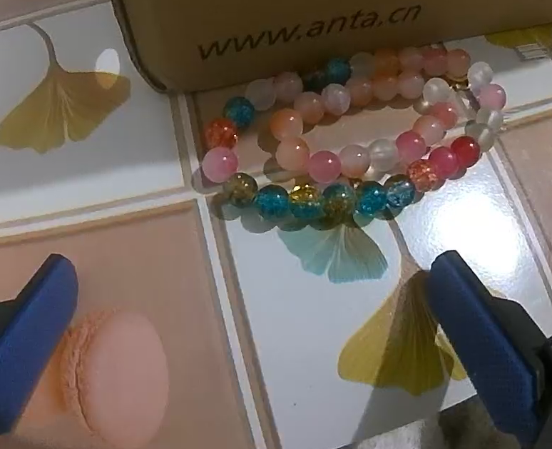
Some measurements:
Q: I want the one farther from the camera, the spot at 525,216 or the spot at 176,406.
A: spot at 525,216
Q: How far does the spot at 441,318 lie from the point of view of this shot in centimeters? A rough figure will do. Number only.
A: 10
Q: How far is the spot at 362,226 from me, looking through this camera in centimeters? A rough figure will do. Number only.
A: 12
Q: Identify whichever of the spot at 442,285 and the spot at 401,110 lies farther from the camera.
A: spot at 401,110
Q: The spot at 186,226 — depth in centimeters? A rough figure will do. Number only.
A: 12
